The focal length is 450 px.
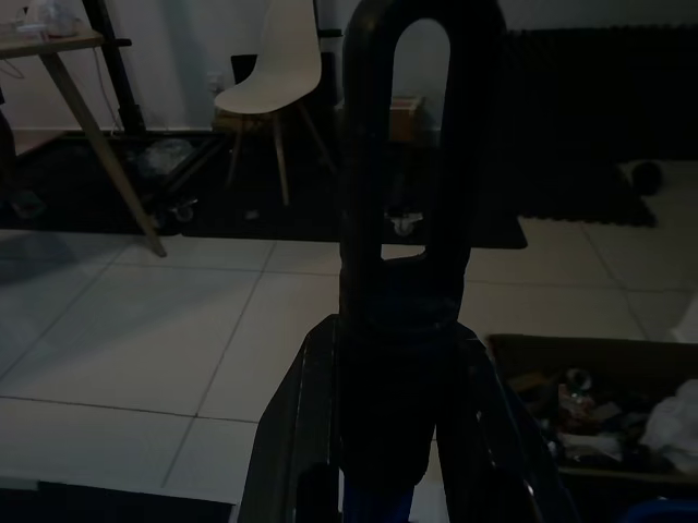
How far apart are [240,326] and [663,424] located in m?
0.97

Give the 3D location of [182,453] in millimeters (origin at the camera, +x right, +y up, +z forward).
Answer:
(-348, -389, 892)

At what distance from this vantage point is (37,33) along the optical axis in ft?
3.59

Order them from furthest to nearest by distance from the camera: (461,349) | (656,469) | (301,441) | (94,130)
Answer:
(94,130) → (656,469) → (461,349) → (301,441)

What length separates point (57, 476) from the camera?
857mm

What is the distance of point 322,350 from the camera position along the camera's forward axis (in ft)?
0.26

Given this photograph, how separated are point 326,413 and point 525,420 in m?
0.03

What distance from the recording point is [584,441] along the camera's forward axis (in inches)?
30.63

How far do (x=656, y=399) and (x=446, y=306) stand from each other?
106.1 centimetres

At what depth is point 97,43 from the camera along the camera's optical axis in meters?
1.18

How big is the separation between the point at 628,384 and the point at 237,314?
967mm

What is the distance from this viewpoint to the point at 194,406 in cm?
98.5

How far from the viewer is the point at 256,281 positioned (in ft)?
4.44

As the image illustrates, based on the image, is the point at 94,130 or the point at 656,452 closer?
the point at 656,452

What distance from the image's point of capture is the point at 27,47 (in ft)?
3.48

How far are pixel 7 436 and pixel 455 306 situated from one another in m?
1.20

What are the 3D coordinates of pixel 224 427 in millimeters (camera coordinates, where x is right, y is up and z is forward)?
(-276, -352, 938)

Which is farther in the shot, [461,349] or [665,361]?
[665,361]

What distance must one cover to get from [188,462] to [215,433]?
7.6 centimetres

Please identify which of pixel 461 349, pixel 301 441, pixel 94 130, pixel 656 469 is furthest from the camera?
pixel 94 130

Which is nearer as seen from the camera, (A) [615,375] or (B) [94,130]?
(A) [615,375]

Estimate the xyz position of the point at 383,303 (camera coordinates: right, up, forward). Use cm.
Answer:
(0.5, -0.7, 7.3)

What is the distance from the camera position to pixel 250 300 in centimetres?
128.2
